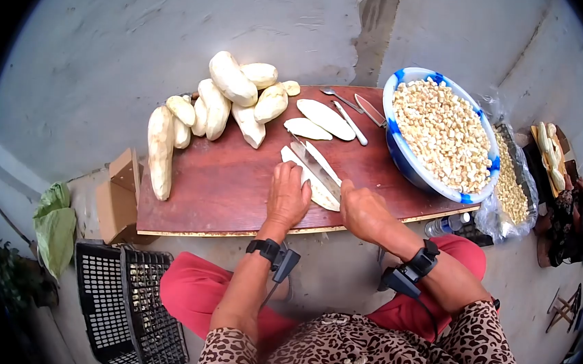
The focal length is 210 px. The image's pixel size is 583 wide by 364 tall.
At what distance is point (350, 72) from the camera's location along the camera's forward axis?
55.8 cm

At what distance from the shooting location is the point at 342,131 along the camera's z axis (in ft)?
1.654

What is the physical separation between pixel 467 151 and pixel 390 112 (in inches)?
9.48

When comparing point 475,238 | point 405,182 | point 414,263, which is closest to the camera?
point 414,263

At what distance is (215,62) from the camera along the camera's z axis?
39.1cm

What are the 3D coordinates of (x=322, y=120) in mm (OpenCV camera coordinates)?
(78, -156, 514)

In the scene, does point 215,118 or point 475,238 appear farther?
point 475,238

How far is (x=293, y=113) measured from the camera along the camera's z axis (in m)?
0.522

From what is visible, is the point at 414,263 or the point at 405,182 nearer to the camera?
the point at 414,263

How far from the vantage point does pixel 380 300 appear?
614 mm

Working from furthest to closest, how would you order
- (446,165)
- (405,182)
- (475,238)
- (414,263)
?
1. (475,238)
2. (405,182)
3. (446,165)
4. (414,263)

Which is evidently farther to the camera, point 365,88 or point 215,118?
point 365,88

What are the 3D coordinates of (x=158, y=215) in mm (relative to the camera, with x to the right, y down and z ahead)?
(-343, 82, 459)

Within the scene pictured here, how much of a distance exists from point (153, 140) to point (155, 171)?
2.88 inches

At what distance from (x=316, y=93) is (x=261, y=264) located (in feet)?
1.492

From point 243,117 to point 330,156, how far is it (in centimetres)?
22.6

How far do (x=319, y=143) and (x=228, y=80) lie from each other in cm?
25.8

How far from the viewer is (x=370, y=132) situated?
505 millimetres

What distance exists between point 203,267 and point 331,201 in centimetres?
29.6

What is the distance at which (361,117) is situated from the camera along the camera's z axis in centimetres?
52.4

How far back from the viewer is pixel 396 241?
0.872 feet

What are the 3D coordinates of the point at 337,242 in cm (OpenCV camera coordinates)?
(15.9, 20.9, 70.0)

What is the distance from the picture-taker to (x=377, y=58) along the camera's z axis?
0.506 metres
